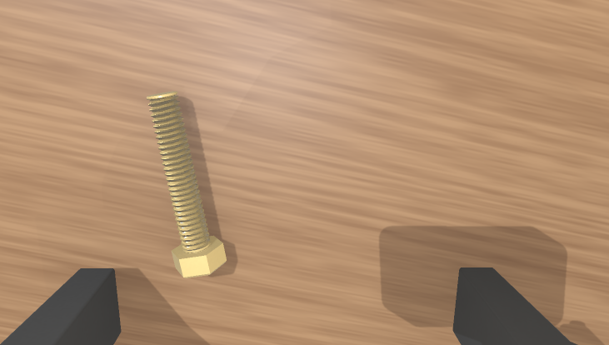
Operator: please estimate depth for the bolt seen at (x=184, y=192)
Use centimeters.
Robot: roughly 11.6 cm
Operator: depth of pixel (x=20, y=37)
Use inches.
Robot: roughly 4.5 in
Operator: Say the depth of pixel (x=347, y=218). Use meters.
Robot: roughly 0.130 m
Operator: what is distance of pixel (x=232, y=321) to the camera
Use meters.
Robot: roughly 0.138 m
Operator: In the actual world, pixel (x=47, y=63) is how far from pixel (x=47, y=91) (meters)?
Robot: roughly 0.007 m
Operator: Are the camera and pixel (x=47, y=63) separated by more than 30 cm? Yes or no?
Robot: no
